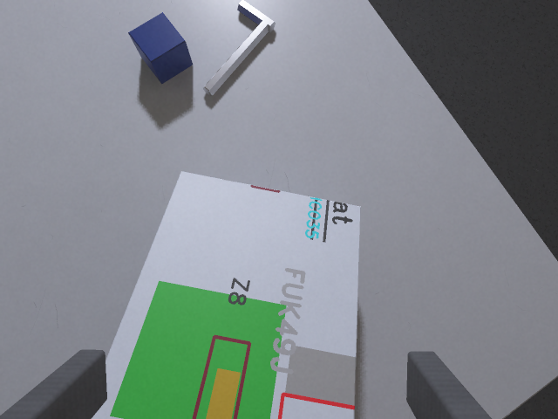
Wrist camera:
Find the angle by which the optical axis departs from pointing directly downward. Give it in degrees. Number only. 11
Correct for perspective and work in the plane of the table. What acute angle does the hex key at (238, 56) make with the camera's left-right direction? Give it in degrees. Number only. 53
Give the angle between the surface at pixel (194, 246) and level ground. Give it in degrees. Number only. 22
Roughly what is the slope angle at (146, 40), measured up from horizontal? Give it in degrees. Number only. 0
